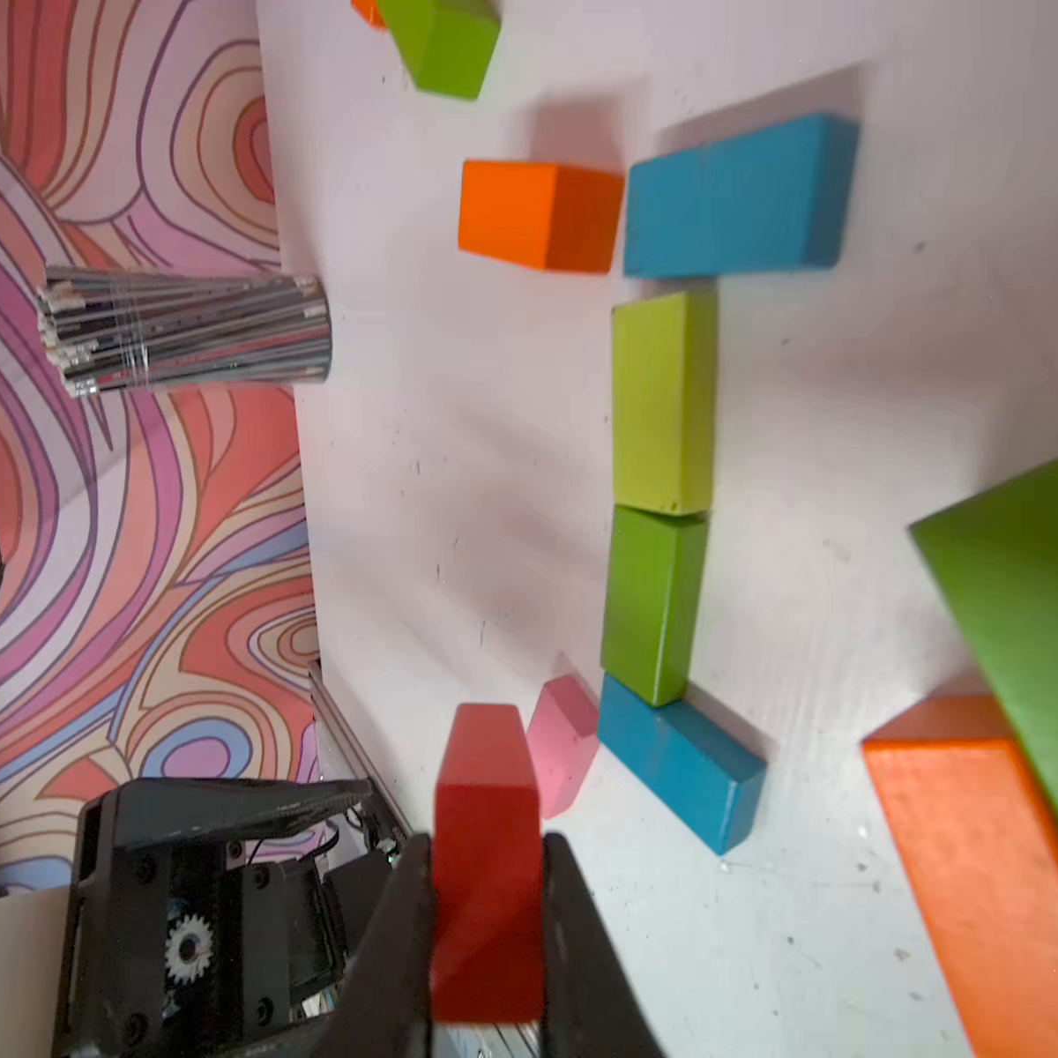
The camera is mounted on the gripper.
Tell me how long the blue block at column 741, row 204 is, end to end. Give it in cm.
Around 6.0cm, longest side.
Looking at the picture, what's the actual width of the light green block at column 664, row 328 in cm?
Close to 3.1cm.
What's the length of the vector from the light green block at column 664, row 328 to the orange block at column 540, row 214 in cm?
approx 5.5cm
